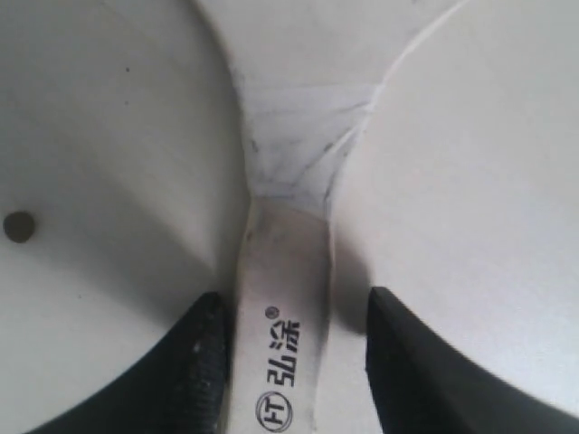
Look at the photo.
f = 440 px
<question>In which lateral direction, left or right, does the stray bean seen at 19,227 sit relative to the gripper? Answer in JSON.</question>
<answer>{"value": "left"}</answer>
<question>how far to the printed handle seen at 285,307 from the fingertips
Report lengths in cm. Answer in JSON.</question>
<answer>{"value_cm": 1.0}</answer>
